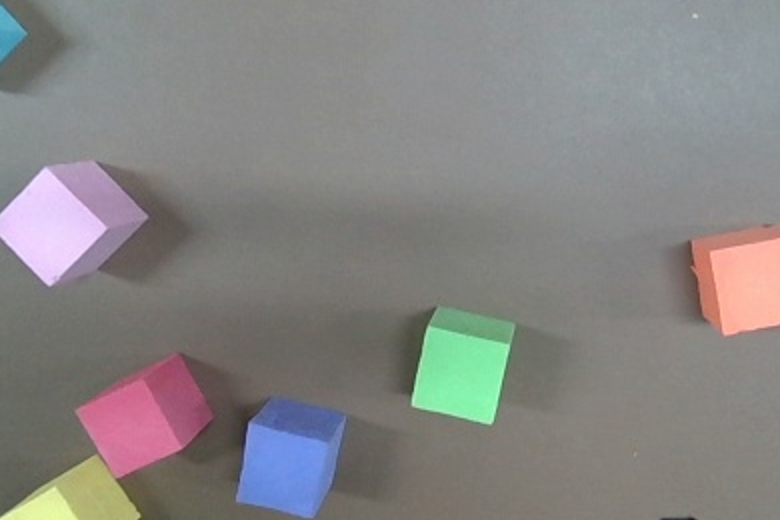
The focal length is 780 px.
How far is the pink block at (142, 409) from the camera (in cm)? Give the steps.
Actual size ≈ 6.0 cm
Edge pixels: (127, 379), (165, 454)
Size in the image = √((165 - 127)² + (454 - 379)²) = 84 px
Distance = focal length × actual size / size in the image = 780 × 6.0 / 84 = 55.7 cm
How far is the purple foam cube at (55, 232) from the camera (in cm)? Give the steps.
Actual size ≈ 8.3 cm
Edge pixels: (25, 263), (110, 178)
Size in the image = √((110 - 25)² + (263 - 178)²) = 120 px
Distance = focal length × actual size / size in the image = 780 × 8.3 / 120 = 54.0 cm
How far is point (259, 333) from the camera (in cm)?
59.9
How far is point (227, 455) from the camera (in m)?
0.617
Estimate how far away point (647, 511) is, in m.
0.602
